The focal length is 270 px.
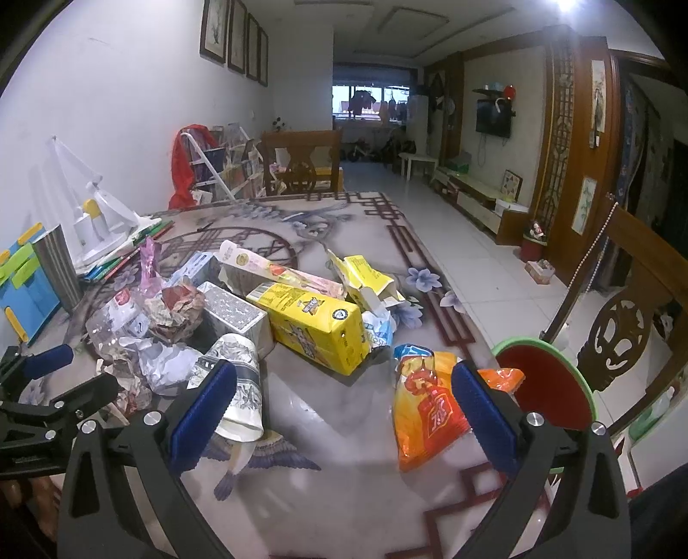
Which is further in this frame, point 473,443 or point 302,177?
point 302,177

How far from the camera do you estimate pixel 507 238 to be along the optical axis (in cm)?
226.3

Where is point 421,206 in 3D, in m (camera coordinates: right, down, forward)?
(0.957, -1.030, 3.081)

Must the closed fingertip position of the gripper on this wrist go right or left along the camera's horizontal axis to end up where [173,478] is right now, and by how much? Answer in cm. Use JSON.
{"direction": "left", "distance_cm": 4.2}

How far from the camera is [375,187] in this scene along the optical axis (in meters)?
3.745

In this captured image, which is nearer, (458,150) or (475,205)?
(475,205)

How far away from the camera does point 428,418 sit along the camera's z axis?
0.165 metres

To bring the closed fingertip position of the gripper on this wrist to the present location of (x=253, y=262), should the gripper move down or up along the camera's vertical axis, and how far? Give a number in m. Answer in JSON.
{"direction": "up", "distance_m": 0.066}

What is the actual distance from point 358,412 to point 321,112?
12.989 feet

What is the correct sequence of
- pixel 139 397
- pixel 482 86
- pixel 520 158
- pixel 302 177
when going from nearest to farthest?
pixel 139 397, pixel 302 177, pixel 520 158, pixel 482 86

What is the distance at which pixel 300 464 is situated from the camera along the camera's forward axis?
18.1 cm

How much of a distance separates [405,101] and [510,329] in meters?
5.026

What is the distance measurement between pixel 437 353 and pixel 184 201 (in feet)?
4.018

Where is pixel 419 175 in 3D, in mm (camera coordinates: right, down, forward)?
(1366, -2075, 4379)

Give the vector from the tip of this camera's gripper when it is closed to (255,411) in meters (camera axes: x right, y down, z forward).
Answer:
(-0.072, 0.061, 0.059)

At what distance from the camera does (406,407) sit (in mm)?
191

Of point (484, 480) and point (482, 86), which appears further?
point (482, 86)

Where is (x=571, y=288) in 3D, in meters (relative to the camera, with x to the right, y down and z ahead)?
(0.574, -0.002, 0.485)

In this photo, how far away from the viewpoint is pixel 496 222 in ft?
7.471

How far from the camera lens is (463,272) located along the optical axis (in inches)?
72.76

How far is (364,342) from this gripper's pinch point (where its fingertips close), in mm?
105

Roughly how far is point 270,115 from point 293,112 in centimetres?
37.2

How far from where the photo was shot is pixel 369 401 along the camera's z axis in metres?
0.235

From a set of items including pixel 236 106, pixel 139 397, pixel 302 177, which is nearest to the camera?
pixel 139 397

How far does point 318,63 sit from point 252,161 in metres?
2.433

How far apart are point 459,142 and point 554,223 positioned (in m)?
2.330

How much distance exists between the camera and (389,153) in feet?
15.950
